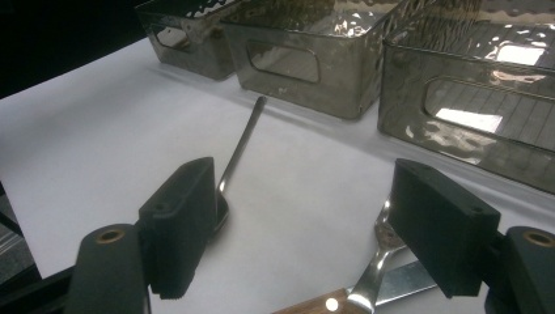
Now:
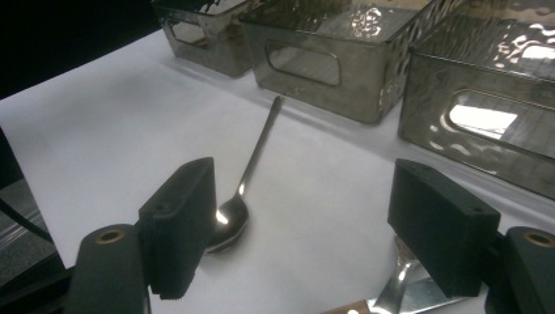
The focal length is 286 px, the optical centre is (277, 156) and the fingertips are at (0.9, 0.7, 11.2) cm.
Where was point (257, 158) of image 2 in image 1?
[239, 156]
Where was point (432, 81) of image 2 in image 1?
[407, 73]
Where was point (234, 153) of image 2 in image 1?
[217, 152]
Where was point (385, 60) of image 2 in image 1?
[361, 54]
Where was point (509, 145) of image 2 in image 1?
[484, 132]
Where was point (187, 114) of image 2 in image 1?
[170, 116]
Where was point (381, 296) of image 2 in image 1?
[359, 283]
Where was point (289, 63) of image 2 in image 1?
[273, 66]
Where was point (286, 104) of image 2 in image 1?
[268, 103]
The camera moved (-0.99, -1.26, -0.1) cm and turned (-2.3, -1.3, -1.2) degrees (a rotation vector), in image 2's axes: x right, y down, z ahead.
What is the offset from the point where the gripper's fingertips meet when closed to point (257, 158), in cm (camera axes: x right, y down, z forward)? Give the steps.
Same point in image 1: (239, 156)
Lens distortion: small
With the camera's turn undone = (239, 156) rotated by (2.3, 1.3, 1.2) degrees = (246, 144)
Disparity in y = 144 - 158 = -14 px
Pixels from centre = 144 - 156 = -12 px
Depth = (focal length * move down - pixels from centre * move ahead) / disparity = (286 * (-1.26) - (-12) * (-0.1)) / (-14) = (-360.36 - 1.2) / (-14) = -361.56 / (-14) = 25.8 cm
Right of the camera = (x - centre x) * depth / focal length = (257 - 277) * 25.8 / 286 = -1.8 cm
Down from the camera = (y - centre y) * depth / focal length = (158 - 156) * 25.8 / 286 = 0.2 cm
Offset = (right, down, depth) - fingertips = (-1.8, 0.2, 25.8) - (0.9, 0.7, 11.2) = (-2.7, -0.5, 14.6) cm
If I closed now, would that point be between the fingertips? no
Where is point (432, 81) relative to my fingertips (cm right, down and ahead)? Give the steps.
Same point in image 1: (407, 73)
Lens distortion: small
With the camera's turn undone = (407, 73) rotated by (2.3, 1.3, 1.2) degrees = (418, 62)
Disparity in y = 62 - 81 = -19 px
Pixels from centre = 62 - 156 = -94 px
Depth = (focal length * move down - pixels from centre * move ahead) / disparity = (286 * (-1.26) - (-94) * (-0.1)) / (-19) = (-360.36 - 9.4) / (-19) = -369.76 / (-19) = 19.5 cm
Right of the camera: about 10.8 cm
Down from the camera: about -5.2 cm
Offset = (right, down, depth) - fingertips = (10.8, -5.2, 19.5) - (0.9, 0.7, 11.2) = (9.9, -5.9, 8.3) cm
If I closed now, would that point be between the fingertips? no
